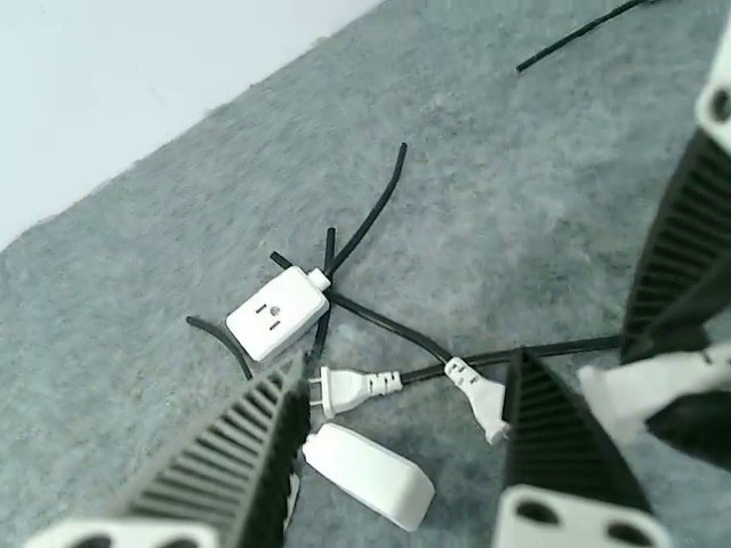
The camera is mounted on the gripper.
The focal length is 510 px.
(1) I need to know: is the spot at column 334, row 188 nearer the camera than the spot at column 448, row 344 is?
1. Yes
2. No
Solution: 2. No
(2) How far is the spot at column 334, row 53 from where the picture was taken?
1. 1.544 meters
2. 0.838 meters
3. 0.247 meters
4. 0.455 meters
Solution: 4. 0.455 meters
(3) State how much farther from the camera the spot at column 254, row 77 is than the spot at column 497, row 167.
1. 0.268 meters
2. 0.152 meters
Solution: 2. 0.152 meters
(4) Looking at this photo, what's the depth of the spot at column 146, row 240?
1. 0.383 meters
2. 0.756 meters
Solution: 1. 0.383 meters
